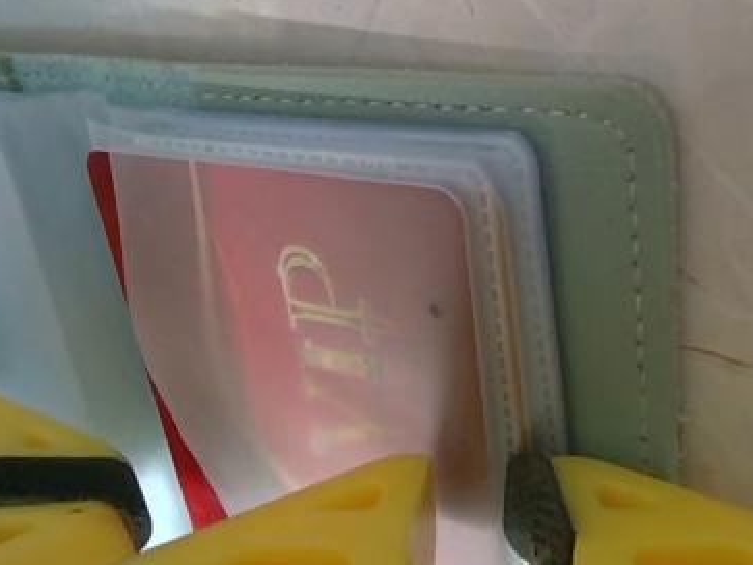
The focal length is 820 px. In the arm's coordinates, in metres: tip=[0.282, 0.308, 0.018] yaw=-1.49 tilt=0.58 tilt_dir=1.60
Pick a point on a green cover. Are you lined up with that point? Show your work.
Green cover: pixel (600, 133)
Spot straight below the gripper: (490, 495)
Offset right in the image ≈ 0.009 m
Offset up in the image ≈ 0.043 m
Image right, in the arm's axes = (cos(yaw), sin(yaw)) = (cos(-1.49), sin(-1.49)) = (0.081, -0.997)
Image up, in the arm's axes = (-sin(yaw), cos(yaw)) = (0.997, 0.081)
Move = offset right × image right + offset up × image up = 0.009 × (0.081, -0.997) + 0.043 × (0.997, 0.081) = (0.044, -0.005) m
Target = tip + move = (0.282, 0.308) + (0.044, -0.005) = (0.326, 0.303) m
Length of the move = √(0.044² + (-0.005)²) = 0.044 m
Lined up (within 0.02 m)? 0.044 ≥ 0.02, so no
